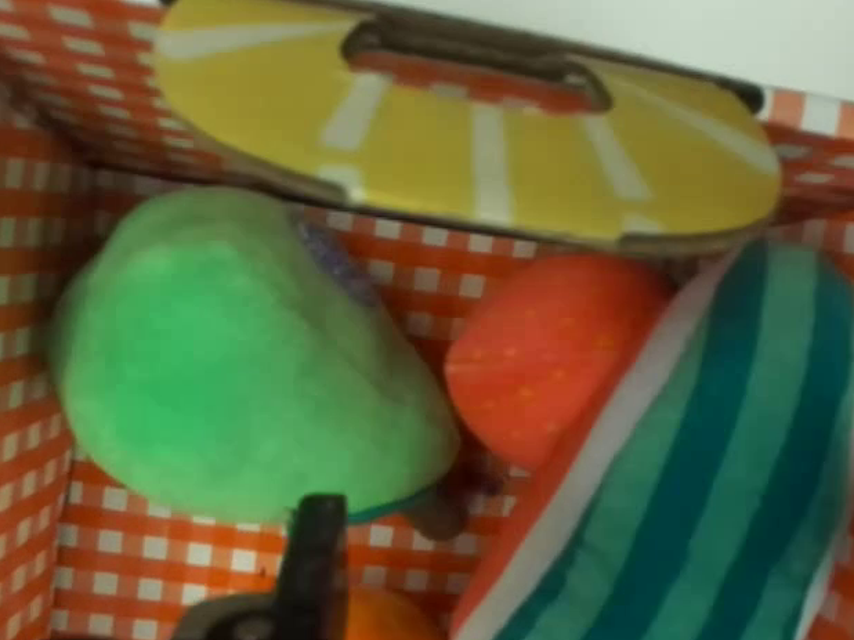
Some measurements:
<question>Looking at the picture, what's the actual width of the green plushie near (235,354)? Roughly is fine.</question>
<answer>about 72 mm</answer>
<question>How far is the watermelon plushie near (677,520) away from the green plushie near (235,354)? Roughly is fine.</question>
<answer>about 79 mm</answer>
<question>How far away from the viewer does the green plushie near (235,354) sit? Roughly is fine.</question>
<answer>about 175 mm</answer>
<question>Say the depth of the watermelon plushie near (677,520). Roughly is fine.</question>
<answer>about 158 mm</answer>
